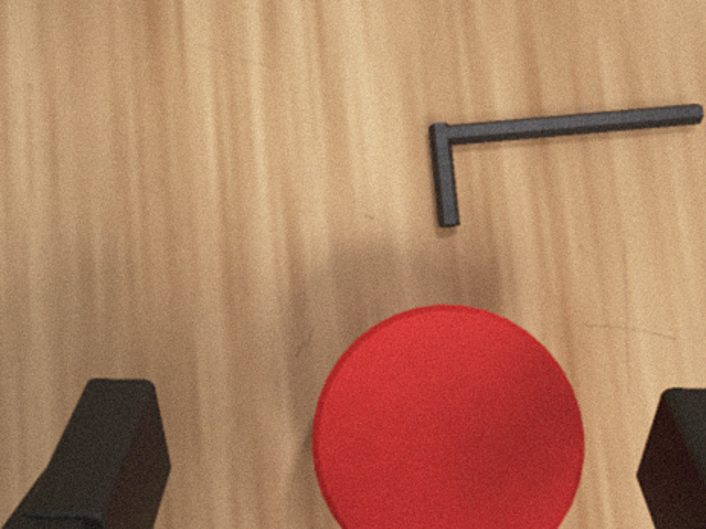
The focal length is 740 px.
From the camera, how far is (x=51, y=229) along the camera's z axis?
0.554 ft

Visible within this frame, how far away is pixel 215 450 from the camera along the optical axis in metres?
0.161

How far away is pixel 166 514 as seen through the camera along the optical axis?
0.159 metres

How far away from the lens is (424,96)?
17.2 cm

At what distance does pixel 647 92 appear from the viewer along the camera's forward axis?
171 millimetres

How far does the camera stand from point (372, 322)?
16.4 centimetres

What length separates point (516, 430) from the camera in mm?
130

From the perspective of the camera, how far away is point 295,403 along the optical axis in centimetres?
16.2

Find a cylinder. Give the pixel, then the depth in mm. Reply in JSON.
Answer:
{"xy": [447, 444], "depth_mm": 129}

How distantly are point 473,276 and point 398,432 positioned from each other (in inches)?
1.91

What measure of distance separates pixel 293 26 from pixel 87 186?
2.38 inches

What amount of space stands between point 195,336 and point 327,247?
35 millimetres

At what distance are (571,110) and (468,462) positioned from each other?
0.087 m

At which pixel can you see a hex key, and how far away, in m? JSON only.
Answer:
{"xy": [537, 130], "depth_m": 0.166}

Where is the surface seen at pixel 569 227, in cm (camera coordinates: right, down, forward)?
(4.9, -0.8, 16.7)

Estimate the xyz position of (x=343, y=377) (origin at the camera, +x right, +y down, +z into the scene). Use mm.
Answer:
(-2, 20, 131)
